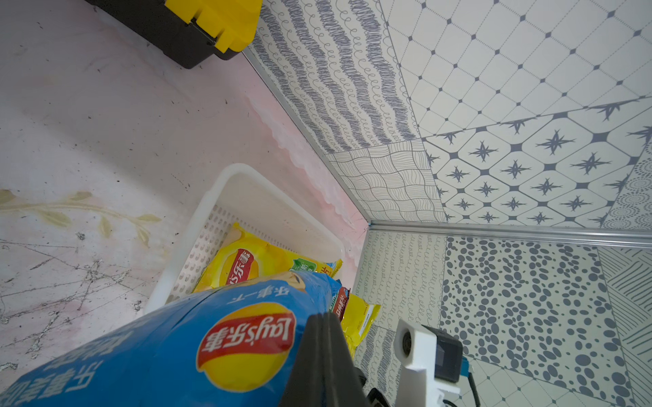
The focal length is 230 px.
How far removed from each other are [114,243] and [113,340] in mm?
262

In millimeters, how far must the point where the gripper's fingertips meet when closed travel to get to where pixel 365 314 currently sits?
414

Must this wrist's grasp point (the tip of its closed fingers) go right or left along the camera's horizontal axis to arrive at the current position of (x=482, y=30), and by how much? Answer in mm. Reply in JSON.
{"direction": "right", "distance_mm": 236}

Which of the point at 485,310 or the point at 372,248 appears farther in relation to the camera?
the point at 372,248

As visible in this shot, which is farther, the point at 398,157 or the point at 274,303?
the point at 398,157

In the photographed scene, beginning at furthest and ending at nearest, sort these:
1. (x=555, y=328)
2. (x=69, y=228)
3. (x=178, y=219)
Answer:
(x=555, y=328) → (x=178, y=219) → (x=69, y=228)

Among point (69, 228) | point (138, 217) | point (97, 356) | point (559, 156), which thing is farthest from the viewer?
point (559, 156)

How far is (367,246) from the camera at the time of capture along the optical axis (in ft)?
3.055

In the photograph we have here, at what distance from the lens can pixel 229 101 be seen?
431mm

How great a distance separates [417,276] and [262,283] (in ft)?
2.508

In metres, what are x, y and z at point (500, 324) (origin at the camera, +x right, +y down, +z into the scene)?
(0.465, 0.307, 0.593)

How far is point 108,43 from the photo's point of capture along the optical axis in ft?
0.978

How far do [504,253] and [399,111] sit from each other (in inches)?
20.83

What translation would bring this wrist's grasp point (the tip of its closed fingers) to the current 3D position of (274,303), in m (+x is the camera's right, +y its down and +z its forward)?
(-0.021, -0.006, 0.007)

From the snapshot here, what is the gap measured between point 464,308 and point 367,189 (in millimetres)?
427

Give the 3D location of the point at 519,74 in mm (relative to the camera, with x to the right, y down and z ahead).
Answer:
(316, -185, 365)

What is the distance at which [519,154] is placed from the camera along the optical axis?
0.481 meters

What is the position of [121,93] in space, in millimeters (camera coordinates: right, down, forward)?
(-269, -132, 307)

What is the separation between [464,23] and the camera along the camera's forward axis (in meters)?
0.336

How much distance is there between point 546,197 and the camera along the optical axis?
55.0 cm

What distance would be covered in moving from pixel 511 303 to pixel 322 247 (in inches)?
21.03

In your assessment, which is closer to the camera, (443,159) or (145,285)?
(145,285)

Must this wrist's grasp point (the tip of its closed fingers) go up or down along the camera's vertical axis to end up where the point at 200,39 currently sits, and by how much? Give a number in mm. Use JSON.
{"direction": "up", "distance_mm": 234}

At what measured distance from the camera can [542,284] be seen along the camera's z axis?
593 millimetres

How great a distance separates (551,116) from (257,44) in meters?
0.563

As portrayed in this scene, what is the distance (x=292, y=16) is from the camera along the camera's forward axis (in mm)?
407

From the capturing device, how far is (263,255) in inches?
14.04
